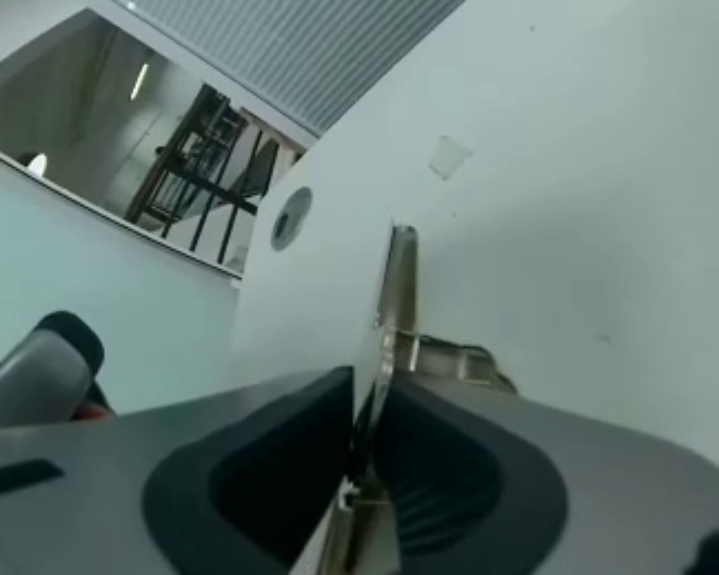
### between the point at [542, 327] and the point at [649, 400] which is further from camera
The point at [542, 327]

### What's the spatial distance between the point at [183, 274] and the point at [309, 134]?
Approximately 91.7 cm

### What's the depth of the point at [183, 274] in this frame?
Approximately 141.7 cm

### Determine the distance from the point at [61, 132] to the point at [649, 400].
Approximately 380.4 cm

### Depth of the point at [511, 21] from the viewer?
Approximately 16.2 cm

### Estimate the camera's range to the point at [649, 65].
Approximately 9.4 cm

